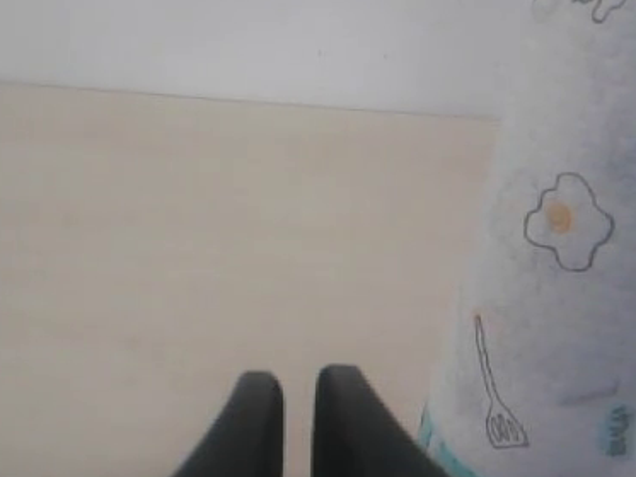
Please state where the towel roll is relative to the camera as three numbers (x, y, z) in cm, using axes x right, y down, z forward. (7.9, 0.2, 20.2)
